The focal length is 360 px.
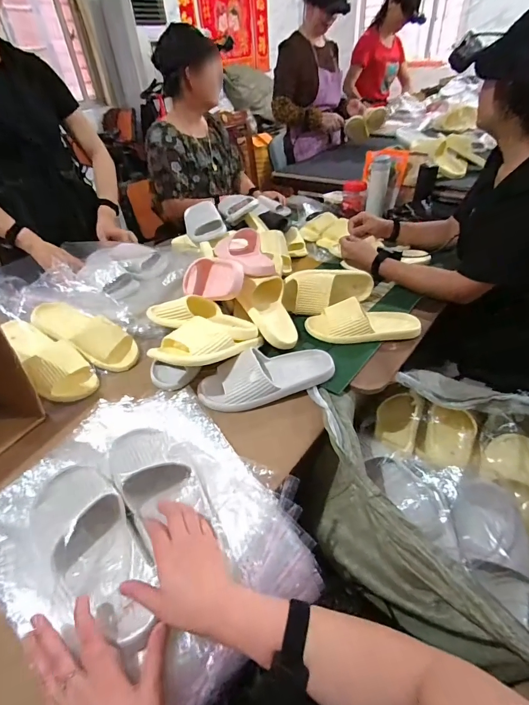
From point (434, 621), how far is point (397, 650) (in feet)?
0.623

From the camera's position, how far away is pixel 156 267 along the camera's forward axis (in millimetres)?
1037

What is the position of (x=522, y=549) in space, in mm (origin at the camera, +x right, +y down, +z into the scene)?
(438, 335, 614)

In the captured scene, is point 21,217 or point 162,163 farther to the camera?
point 162,163

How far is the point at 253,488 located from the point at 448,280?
761 mm

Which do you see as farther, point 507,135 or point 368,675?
point 507,135

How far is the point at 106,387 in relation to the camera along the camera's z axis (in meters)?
0.782

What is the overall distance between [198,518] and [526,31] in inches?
44.25

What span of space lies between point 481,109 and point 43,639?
4.226ft

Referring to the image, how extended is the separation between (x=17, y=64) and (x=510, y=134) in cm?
135.8

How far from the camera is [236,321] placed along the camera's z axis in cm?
81.7

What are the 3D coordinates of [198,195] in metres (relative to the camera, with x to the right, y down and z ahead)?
(-0.295, -0.698, 1.608)

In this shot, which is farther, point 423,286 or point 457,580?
point 423,286

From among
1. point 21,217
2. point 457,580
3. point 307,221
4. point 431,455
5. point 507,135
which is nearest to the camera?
point 457,580

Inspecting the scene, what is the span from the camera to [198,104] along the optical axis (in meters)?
1.537

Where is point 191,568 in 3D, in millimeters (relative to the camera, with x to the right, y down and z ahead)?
(-82, 244, 410)

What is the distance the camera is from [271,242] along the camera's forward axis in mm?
1096

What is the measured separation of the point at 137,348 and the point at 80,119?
864 mm

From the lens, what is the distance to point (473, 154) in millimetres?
1766

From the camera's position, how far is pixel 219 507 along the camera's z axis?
508 mm

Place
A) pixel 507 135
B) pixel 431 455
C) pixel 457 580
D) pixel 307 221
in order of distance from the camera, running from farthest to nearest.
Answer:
pixel 307 221
pixel 507 135
pixel 431 455
pixel 457 580

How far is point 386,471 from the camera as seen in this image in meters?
0.722

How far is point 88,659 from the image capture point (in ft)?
1.190
